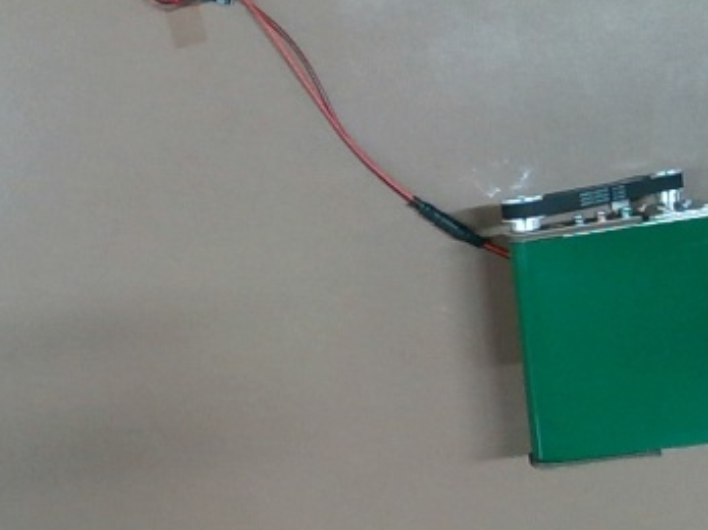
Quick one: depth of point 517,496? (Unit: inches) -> 24.1 inches
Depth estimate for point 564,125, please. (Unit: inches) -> 22.5 inches
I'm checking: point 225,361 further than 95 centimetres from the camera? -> no
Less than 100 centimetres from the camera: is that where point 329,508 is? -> yes
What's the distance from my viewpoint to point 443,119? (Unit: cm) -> 56.8 centimetres
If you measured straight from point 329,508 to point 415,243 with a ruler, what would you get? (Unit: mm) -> 214 millimetres
